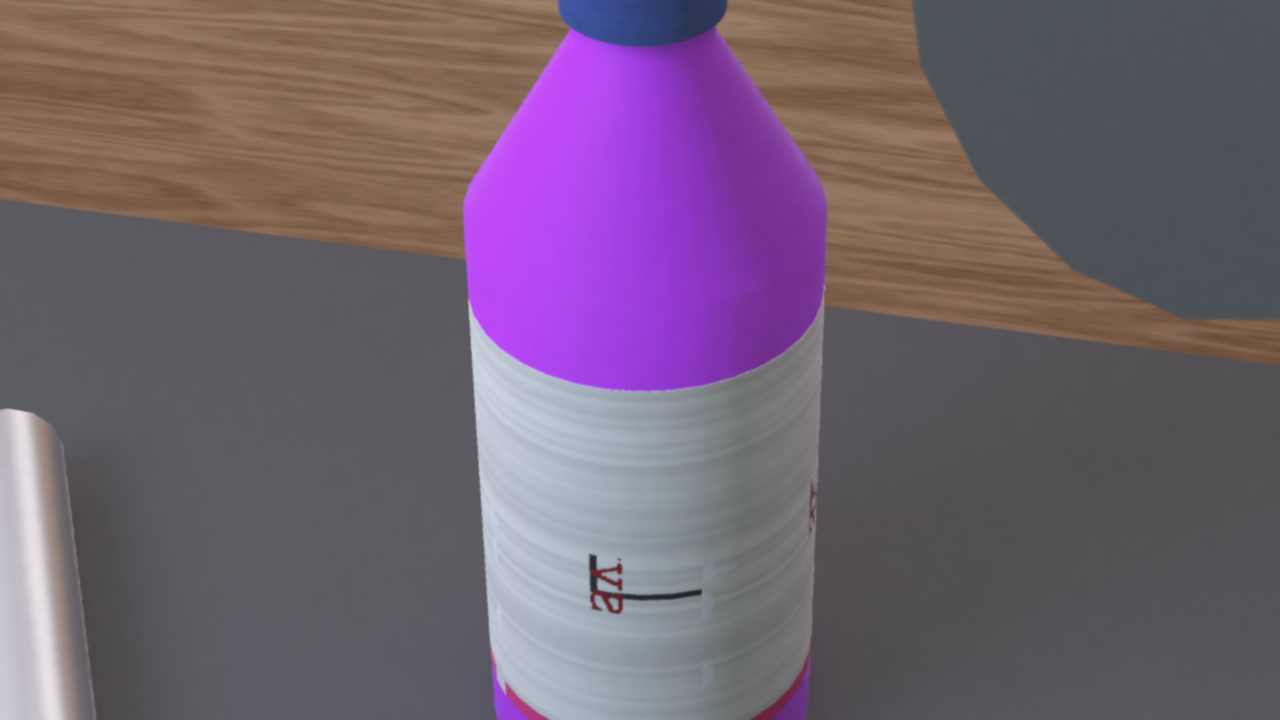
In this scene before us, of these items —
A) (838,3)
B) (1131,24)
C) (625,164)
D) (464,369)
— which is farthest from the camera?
(838,3)

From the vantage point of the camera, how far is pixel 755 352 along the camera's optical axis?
1.525 ft

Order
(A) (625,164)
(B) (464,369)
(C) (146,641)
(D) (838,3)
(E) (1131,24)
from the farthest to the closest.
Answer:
(D) (838,3) → (B) (464,369) → (C) (146,641) → (A) (625,164) → (E) (1131,24)

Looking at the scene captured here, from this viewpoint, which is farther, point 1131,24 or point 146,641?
point 146,641

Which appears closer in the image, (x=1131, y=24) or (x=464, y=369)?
(x=1131, y=24)

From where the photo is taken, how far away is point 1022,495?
60.6 cm

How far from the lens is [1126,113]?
0.244 m

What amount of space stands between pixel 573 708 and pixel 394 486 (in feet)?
0.372

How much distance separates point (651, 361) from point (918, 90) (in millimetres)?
542

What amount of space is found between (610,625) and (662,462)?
4.3cm

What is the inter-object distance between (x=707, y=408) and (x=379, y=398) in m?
0.189

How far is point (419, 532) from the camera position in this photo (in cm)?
59.8

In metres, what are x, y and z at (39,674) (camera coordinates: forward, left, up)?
(0.524, 0.123, -0.064)

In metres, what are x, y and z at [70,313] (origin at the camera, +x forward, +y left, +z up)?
(0.669, 0.149, 0.012)

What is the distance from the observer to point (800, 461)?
0.494m

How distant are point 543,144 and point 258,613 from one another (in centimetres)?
16.8

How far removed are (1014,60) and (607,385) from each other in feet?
0.719

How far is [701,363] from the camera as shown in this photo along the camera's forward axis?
1.510 feet

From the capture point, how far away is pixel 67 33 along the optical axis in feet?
3.475

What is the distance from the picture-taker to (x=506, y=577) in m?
0.510

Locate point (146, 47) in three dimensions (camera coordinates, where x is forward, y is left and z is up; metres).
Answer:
(1.054, 0.203, 0.129)

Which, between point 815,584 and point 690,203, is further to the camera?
point 815,584

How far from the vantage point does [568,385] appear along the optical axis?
46.5 cm
